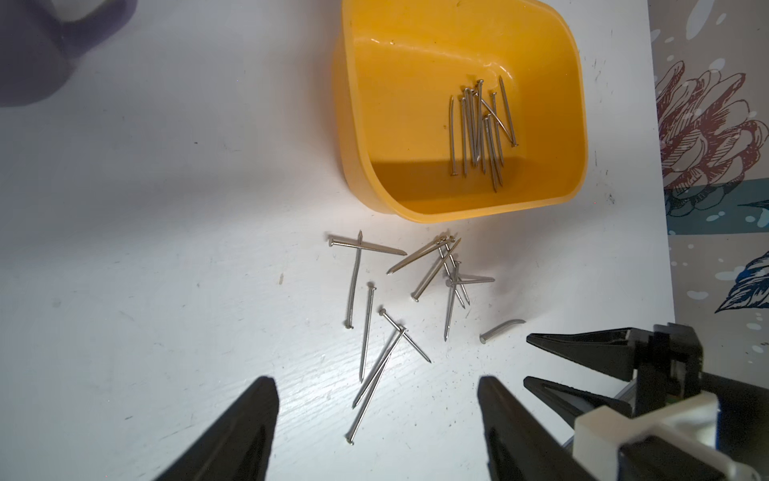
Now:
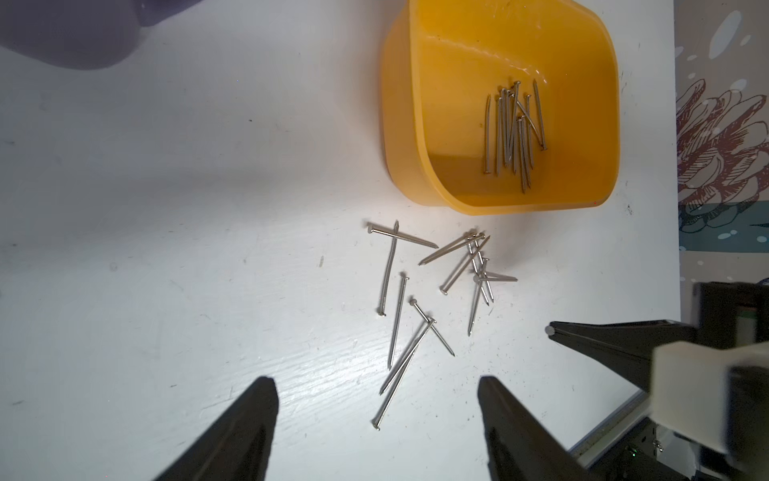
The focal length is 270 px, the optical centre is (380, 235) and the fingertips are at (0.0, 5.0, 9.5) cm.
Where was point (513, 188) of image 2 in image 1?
[482, 188]
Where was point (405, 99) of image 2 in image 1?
[347, 110]
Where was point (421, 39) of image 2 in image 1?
[370, 45]
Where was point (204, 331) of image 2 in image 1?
[159, 360]
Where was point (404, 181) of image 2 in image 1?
[360, 191]
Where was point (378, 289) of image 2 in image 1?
[345, 302]
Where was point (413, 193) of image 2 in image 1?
[371, 202]
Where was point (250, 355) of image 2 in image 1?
[209, 380]
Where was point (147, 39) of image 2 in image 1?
[78, 69]
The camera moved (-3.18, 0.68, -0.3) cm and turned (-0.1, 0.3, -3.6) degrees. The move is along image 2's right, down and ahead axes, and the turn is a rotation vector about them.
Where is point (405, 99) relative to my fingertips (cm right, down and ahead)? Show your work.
Match in image 1: (347, 110)
Lens distortion: small
Corrected for the turn = (347, 110) rotated by (0.1, -0.3, 3.6) degrees = (353, 107)
Parallax in x = 353 − 405 = -52 px
Pixels from centre = 353 − 380 = -27 px
Depth = (focal length × move right − pixels from centre × move ahead) / parallax = (270 × (-3.18) − (-27) × (-0.3)) / (-52) = (-858.6 − 8.1) / (-52) = -866.7 / (-52) = 16.7 cm
Right of the camera ≈ 1.6 cm
Down from the camera ≈ -7.9 cm
From the fingertips = (right, down, depth) − fingertips = (1.6, -7.9, 16.7) − (0.0, 5.0, 9.5) = (1.6, -12.9, 7.2) cm
Between the fingers? no
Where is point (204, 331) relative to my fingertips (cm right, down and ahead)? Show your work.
Match in image 1: (159, 360)
Lens distortion: small
Corrected for the turn = (159, 360) rotated by (0.1, -0.3, 3.6) degrees = (149, 346)
Parallax in x = 149 − 204 = -55 px
Pixels from centre = 149 − 380 = -231 px
Depth = (focal length × move right − pixels from centre × move ahead) / parallax = (270 × (-3.18) − (-231) × (-0.3)) / (-55) = (-858.6 − 69.3) / (-55) = -927.9 / (-55) = 16.9 cm
Right of the camera ≈ -11.0 cm
Down from the camera ≈ 5.7 cm
From the fingertips = (right, down, depth) − fingertips = (-11.0, 5.7, 16.9) − (0.0, 5.0, 9.5) = (-11.0, 0.7, 7.4) cm
Between the fingers? no
